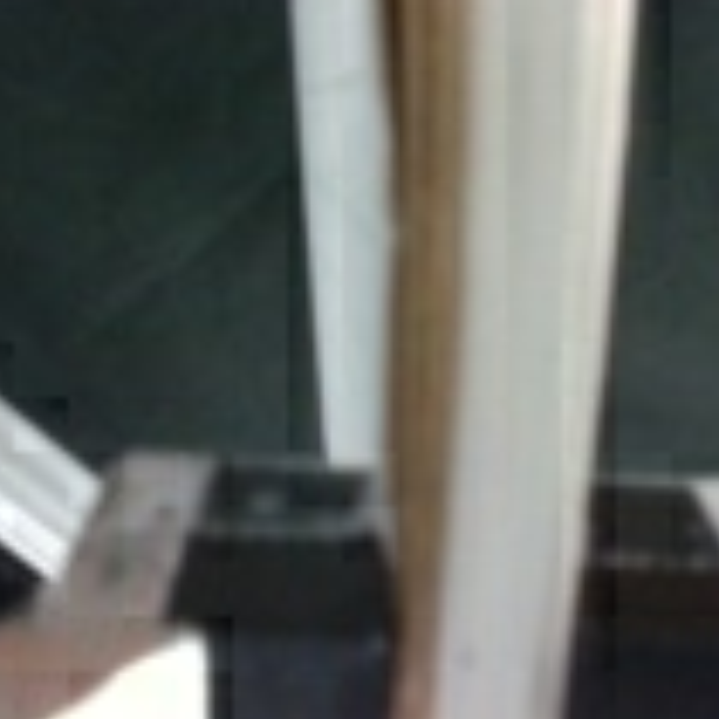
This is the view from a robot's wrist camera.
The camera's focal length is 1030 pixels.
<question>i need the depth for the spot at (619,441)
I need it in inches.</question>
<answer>26.7</answer>
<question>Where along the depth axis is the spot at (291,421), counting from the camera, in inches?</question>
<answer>28.7</answer>
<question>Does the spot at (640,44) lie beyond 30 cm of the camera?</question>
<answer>Yep.</answer>
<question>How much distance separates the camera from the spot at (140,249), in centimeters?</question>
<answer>67.6</answer>
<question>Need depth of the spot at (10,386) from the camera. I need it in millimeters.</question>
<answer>762</answer>
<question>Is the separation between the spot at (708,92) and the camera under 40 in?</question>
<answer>Yep.</answer>
